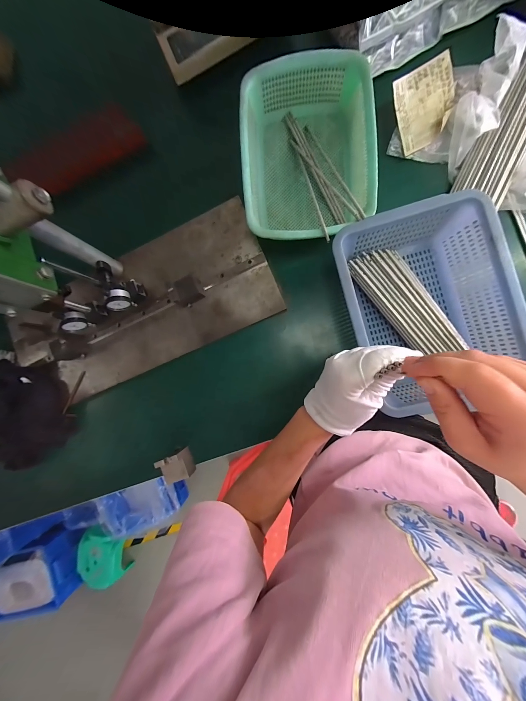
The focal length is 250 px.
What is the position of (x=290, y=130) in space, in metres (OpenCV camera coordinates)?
(0.052, -0.418, 0.466)

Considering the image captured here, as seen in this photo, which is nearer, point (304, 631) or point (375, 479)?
point (304, 631)

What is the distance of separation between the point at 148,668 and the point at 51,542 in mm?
1310

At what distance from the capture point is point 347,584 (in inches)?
5.95

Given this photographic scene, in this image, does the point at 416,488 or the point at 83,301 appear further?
the point at 83,301

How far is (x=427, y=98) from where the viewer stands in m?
0.405

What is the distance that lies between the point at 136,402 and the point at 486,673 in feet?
1.818

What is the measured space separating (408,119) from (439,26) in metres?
0.179

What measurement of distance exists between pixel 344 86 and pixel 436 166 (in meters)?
0.214

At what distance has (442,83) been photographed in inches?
15.57

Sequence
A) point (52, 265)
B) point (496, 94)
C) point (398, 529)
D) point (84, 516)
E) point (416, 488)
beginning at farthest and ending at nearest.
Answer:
point (84, 516)
point (496, 94)
point (52, 265)
point (416, 488)
point (398, 529)

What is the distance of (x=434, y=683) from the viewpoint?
0.122 meters

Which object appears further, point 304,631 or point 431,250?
point 431,250

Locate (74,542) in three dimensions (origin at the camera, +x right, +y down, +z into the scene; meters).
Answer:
(-0.781, 0.794, 1.017)

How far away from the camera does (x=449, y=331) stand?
16.00 inches

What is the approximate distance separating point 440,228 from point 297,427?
0.417 meters

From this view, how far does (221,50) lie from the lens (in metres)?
0.468

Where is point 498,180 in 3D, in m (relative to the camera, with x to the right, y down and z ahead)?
(0.390, -0.282, 0.407)

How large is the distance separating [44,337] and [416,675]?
0.690 m

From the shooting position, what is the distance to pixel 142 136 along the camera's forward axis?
1.818 feet

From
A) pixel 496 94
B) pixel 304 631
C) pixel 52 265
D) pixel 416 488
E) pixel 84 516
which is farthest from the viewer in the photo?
pixel 84 516

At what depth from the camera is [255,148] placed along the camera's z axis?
1.501 feet

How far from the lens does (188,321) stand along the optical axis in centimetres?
49.4
